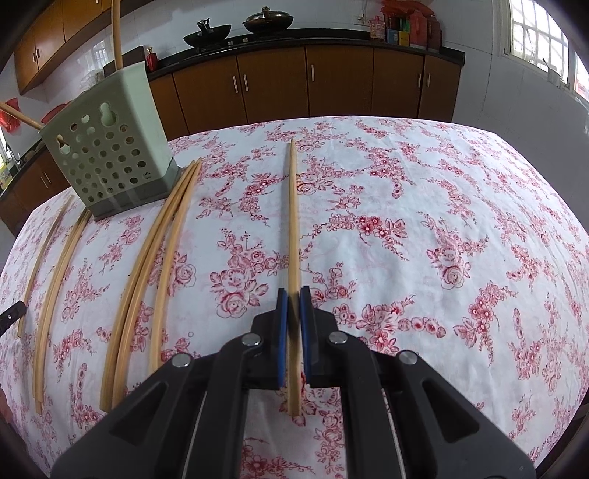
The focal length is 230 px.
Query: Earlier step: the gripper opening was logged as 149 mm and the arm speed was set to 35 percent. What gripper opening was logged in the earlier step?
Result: The logged gripper opening was 149 mm.
Query: Estimate the distance that separates the chopstick located at column 293, row 220 and the holder located at column 110, row 155. Reply in plain English.
Result: 18.5 centimetres
Query: How far is point column 449, row 261 from me, looking through this camera? Reply in plain English.
Result: The depth is 13.2 centimetres.
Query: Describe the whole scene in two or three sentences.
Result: A black gripper reaches over a table with a red and white floral cover, with a thin wooden stick between its jaws. More sticks lie on the left side of the table near a pale container with holes in it. Behind the table is a kitchen counter with brown cabinets and pans on top.
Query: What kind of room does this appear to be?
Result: It appears to be a kitchen.
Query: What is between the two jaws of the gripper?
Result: A thin wooden stick
Query: Depth estimate for the holder located at column 110, row 155, please. Reply in plain English.
Result: Its depth is about 14.9 centimetres.
